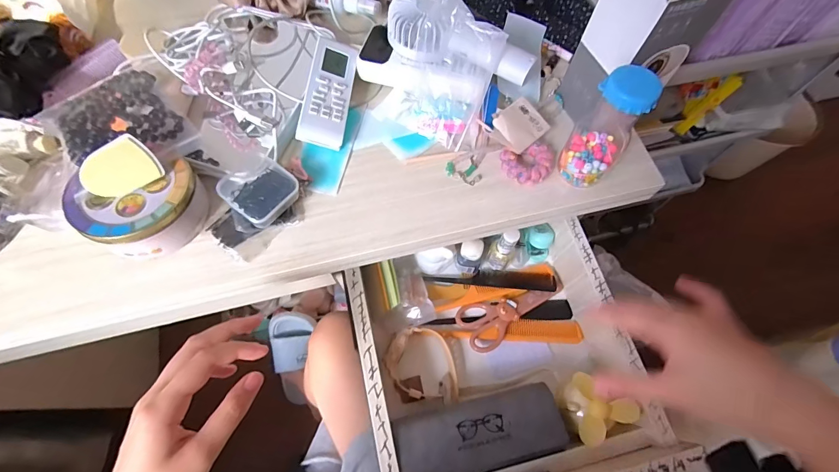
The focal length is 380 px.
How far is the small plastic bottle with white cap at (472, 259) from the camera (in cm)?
44.7
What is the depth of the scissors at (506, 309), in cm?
45.3
